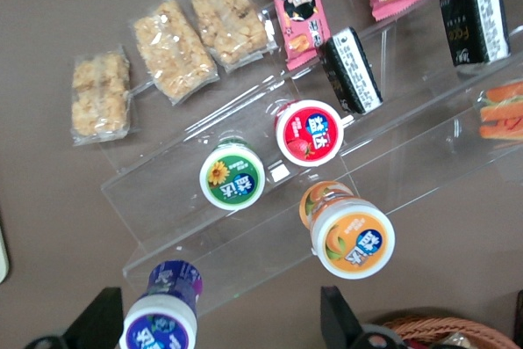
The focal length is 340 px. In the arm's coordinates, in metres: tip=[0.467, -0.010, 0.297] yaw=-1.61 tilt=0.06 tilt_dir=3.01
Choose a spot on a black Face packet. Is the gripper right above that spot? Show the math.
Black Face packet: pixel (473, 12)
Going straight down, the gripper lands at: (236, 206)
Offset right in the picture ≈ 0.210 m
Offset up in the picture ≈ 0.161 m
Picture right, in the arm's axes = (cos(yaw), sin(yaw)) = (cos(-1.61), sin(-1.61)) = (-0.039, -0.999)
Picture up, in the arm's axes = (-sin(yaw), cos(yaw)) = (0.999, -0.039)
Move = offset right × picture right + offset up × picture up = 0.210 × (-0.039, -0.999) + 0.161 × (0.999, -0.039) = (0.153, -0.216) m
Target = tip + move = (0.467, -0.010) + (0.153, -0.216) = (0.620, -0.226) m
Length of the move = √(0.153² + (-0.216)²) = 0.265 m
Lined up (within 0.02 m)? 0.265 ≥ 0.02, so no
